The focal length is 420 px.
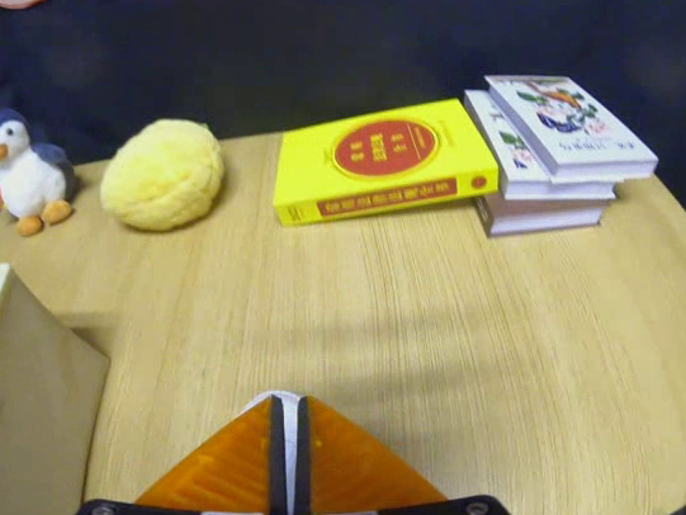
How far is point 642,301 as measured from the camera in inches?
13.87

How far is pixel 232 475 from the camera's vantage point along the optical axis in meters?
0.096

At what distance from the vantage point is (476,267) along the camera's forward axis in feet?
1.344

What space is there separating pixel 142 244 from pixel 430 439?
0.416m

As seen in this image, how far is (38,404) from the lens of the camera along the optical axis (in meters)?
0.244

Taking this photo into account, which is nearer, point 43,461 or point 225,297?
point 43,461

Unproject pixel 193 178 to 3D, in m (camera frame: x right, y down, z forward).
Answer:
(-0.174, -0.106, 0.456)

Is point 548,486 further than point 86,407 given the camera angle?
No

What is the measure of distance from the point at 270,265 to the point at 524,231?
282 millimetres

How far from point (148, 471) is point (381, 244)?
343 millimetres

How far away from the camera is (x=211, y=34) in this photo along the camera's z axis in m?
0.562

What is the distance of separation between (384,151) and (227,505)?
46.0 centimetres

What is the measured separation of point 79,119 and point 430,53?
0.697 metres

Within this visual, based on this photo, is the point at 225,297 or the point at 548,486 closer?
the point at 548,486

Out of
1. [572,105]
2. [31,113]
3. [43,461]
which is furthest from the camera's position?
[31,113]

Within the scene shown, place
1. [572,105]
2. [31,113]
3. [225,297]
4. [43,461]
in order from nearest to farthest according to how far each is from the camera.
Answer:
1. [43,461]
2. [225,297]
3. [572,105]
4. [31,113]

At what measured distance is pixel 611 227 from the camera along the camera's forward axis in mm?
426

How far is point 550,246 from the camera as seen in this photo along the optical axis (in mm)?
416

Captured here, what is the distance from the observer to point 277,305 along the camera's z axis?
0.402m

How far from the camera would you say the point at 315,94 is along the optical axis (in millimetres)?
648

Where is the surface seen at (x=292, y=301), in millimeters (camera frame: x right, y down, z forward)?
(-49, 50, 404)

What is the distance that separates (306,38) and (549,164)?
1.407ft

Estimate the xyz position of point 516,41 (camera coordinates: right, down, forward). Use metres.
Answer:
(0.293, -0.387, 0.542)
